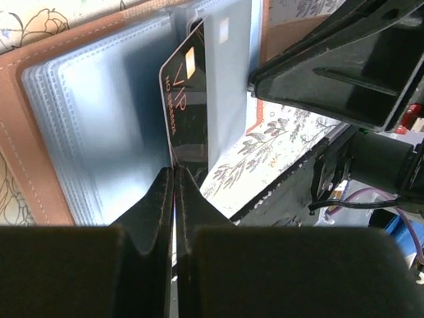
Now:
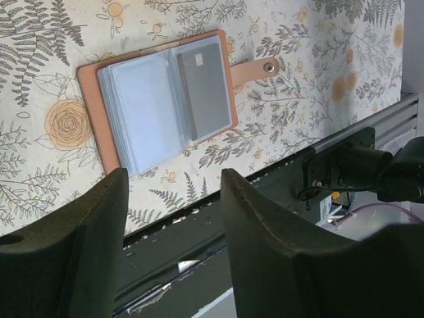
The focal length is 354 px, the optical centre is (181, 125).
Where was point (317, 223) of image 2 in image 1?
[315, 223]
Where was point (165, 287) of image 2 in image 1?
out of view
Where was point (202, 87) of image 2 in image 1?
[227, 76]
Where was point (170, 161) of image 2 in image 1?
hidden
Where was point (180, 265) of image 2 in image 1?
out of view
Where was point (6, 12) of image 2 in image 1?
out of view
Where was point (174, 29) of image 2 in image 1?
out of view
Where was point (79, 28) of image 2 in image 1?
out of view
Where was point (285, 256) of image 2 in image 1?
on the gripper
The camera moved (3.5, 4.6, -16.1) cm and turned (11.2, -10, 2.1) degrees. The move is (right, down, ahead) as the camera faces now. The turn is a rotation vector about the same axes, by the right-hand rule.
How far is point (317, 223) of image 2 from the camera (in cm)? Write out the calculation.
In image 1: (315, 223)
Lens distortion: small
Corrected for the turn = (315, 223) rotated by (-11.2, 10, -2.1) degrees = (412, 309)
Disparity in x = 412 − 317 = 95 px
Pixels from centre = 412 − 181 = 231 px
Depth = (focal length × move right − pixels from centre × move ahead) ÷ disparity = (354 × 3.5 − 231 × (-16.1)) ÷ 95 = (1239 − (-3719.1)) ÷ 95 = 4958.1 ÷ 95 = 52.2 cm
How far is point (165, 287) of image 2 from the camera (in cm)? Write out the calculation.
In image 1: out of view, so can't triangulate
Estimated depth ≈ 35.6 cm
